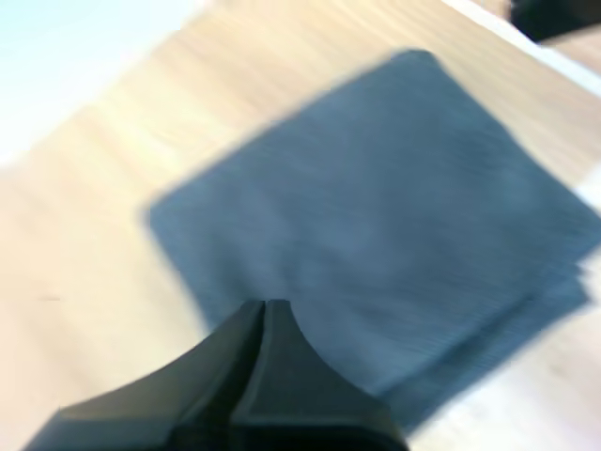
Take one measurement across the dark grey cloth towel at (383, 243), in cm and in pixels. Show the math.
Physical size ≈ 19.6 cm
Endpoints: (291, 118), (481, 375)
Apparent size = √((481 − 291)² + (375 − 118)²) = 320 px
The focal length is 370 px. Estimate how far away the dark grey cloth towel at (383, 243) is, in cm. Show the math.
Depth = focal length × physical size ÷ apparent size = 370 × 19.6 ÷ 320 = 22.7 cm
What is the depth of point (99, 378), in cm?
22.3
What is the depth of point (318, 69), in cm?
26.7
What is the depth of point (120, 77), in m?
0.292
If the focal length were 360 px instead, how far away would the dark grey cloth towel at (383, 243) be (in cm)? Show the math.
Depth = focal length × physical size ÷ apparent size = 360 × 19.6 ÷ 320 = 22.1 cm
